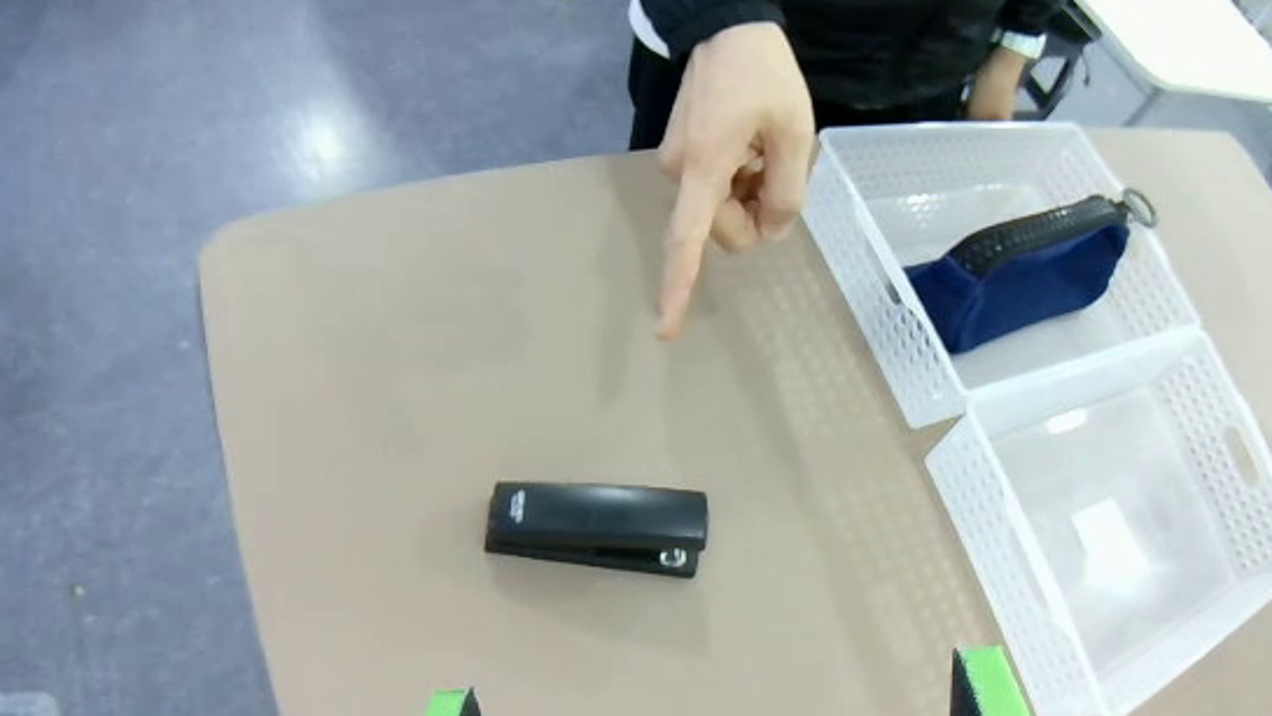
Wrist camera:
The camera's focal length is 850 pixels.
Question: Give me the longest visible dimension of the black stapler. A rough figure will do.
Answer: about 11 centimetres

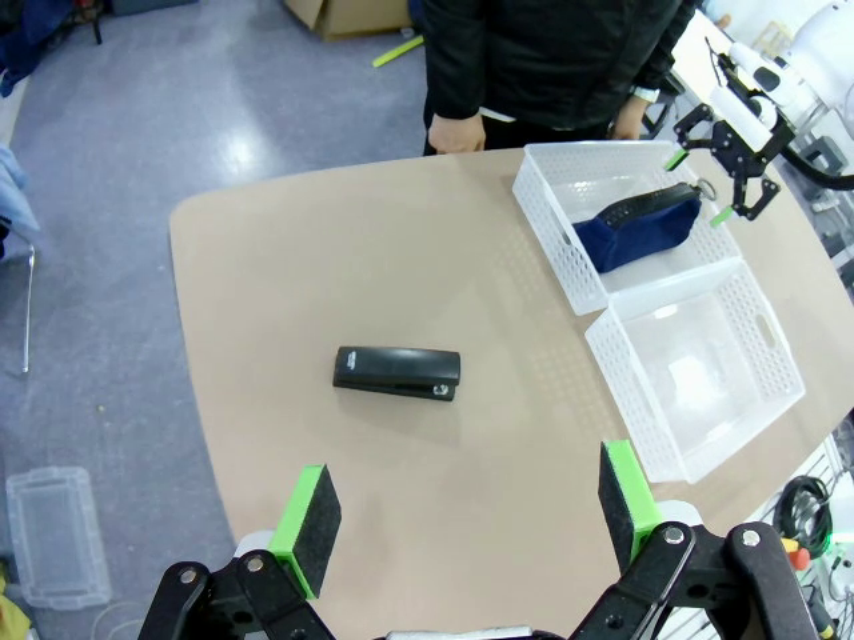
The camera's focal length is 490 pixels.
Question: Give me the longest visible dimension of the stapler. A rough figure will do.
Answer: about 11 centimetres

